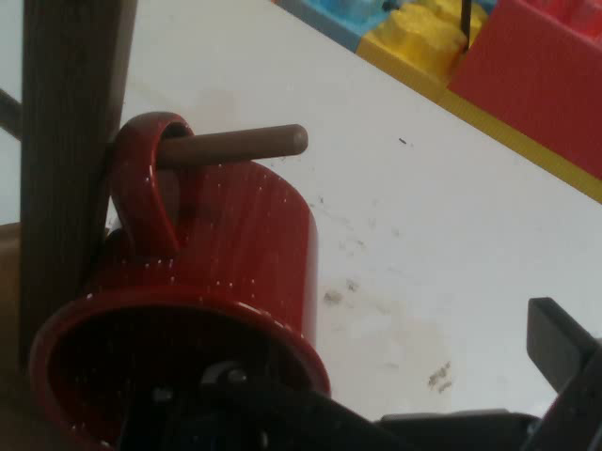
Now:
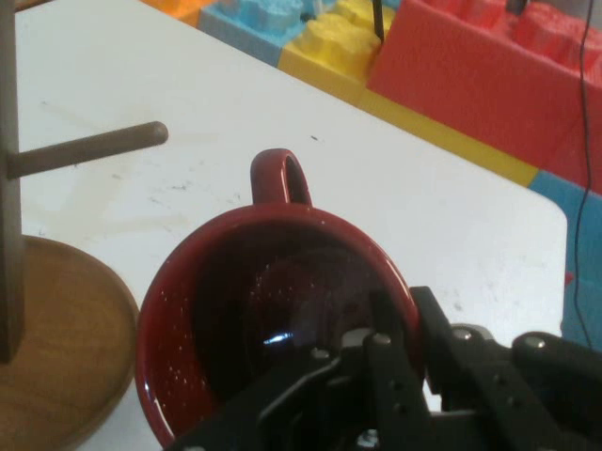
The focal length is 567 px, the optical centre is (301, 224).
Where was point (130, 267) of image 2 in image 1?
hidden
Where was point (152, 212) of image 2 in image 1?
hidden
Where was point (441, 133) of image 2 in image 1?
[524, 145]
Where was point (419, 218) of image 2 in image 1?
[515, 243]
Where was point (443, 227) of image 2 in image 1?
[541, 256]
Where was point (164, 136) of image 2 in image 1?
[304, 143]
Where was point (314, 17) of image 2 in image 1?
[397, 7]
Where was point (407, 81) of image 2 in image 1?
[494, 85]
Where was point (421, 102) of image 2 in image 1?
[506, 110]
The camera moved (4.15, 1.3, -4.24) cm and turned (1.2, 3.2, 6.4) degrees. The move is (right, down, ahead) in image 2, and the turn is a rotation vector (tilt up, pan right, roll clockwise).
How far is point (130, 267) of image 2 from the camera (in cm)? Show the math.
Match in image 1: hidden, so can't triangulate
Estimated depth ≈ 38.0 cm
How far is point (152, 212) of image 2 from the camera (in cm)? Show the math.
Match in image 1: hidden, so can't triangulate
Estimated depth ≈ 42.2 cm
